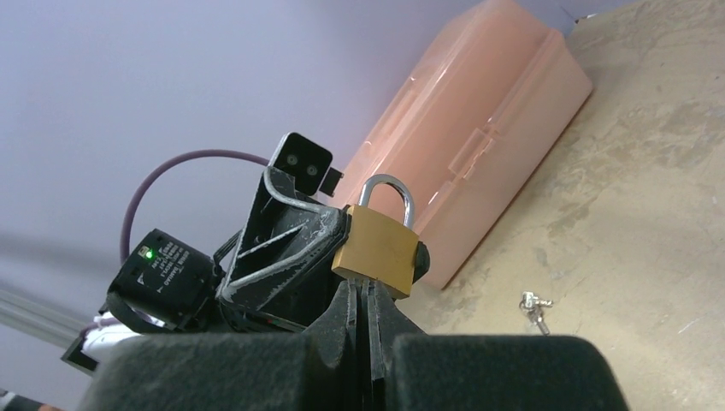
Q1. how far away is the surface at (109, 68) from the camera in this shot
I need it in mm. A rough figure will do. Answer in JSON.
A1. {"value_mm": 613}

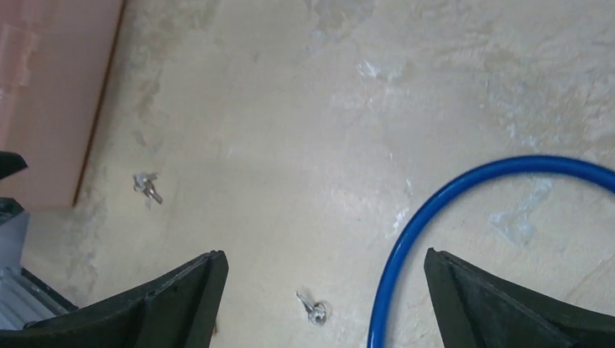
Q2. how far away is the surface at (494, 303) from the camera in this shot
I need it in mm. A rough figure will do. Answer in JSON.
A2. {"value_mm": 83}

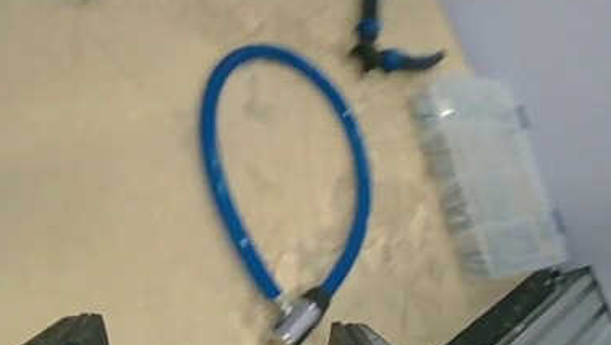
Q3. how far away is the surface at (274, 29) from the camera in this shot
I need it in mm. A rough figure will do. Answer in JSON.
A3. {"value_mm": 609}

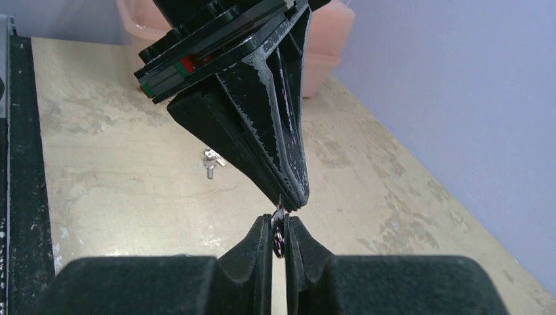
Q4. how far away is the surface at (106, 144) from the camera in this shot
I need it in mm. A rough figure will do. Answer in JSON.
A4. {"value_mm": 389}

